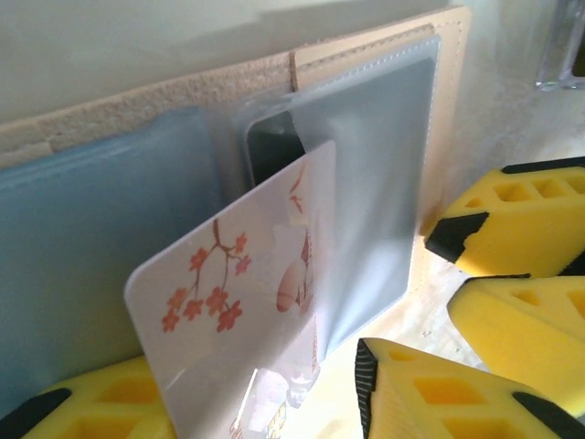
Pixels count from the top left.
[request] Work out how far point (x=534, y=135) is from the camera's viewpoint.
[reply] About 0.175 meters.
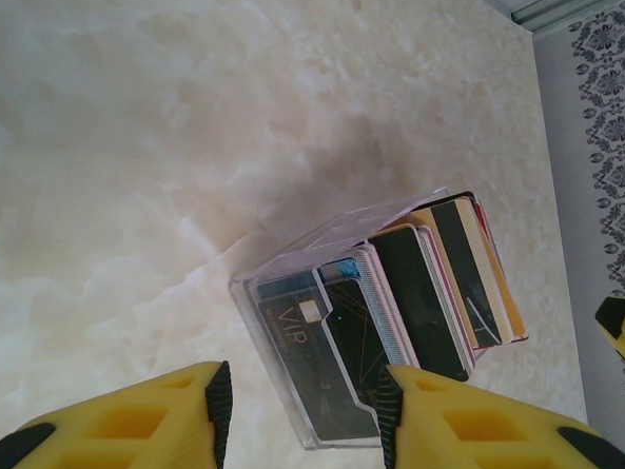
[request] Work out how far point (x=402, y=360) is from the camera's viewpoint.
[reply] About 0.197 meters.
